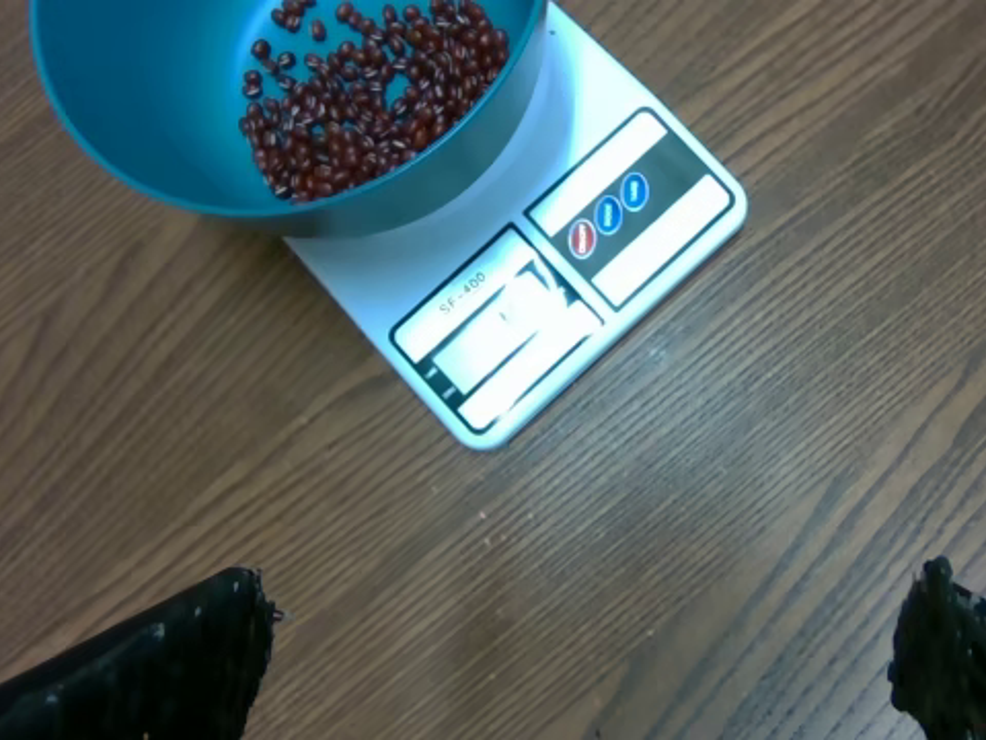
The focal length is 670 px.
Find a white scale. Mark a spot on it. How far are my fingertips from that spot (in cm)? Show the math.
Where the fingertips would meet: at (587, 608), depth ~ 9.5 cm
White scale: at (498, 290), depth ~ 26.5 cm
Ahead = object depth - fingertip depth = 26.5 - 9.5 = 17.0 cm
Right of the fingertips ~ -3.7 cm
Down from the fingertips ~ -6.6 cm
Straight-line distance = sqrt(ahead**2 + right**2 + down**2) = sqrt(17.0**2 + (-3.7)**2 + (-6.6)**2) = 18.6 cm
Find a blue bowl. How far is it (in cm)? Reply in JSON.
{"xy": [142, 62], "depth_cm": 23.6}
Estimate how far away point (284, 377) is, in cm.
28.7
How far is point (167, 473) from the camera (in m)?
0.284
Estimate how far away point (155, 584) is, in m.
0.276
